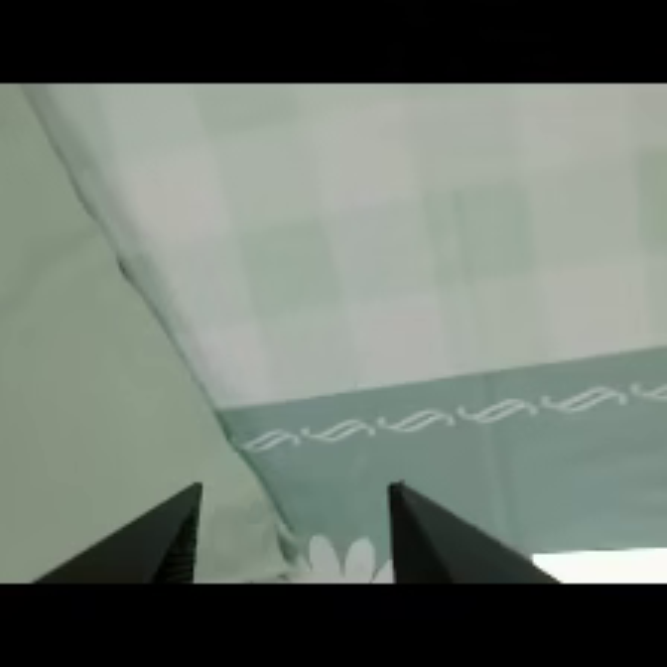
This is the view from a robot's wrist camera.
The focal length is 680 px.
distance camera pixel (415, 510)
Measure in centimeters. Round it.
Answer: ~17 cm
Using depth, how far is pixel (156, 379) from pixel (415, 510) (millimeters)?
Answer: ~200 mm
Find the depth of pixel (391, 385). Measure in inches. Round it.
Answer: ~13 in
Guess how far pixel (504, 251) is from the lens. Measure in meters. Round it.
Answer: ~0.31 m
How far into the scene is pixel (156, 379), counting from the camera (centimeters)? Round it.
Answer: ~34 cm
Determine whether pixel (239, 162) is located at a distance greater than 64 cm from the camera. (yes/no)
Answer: no
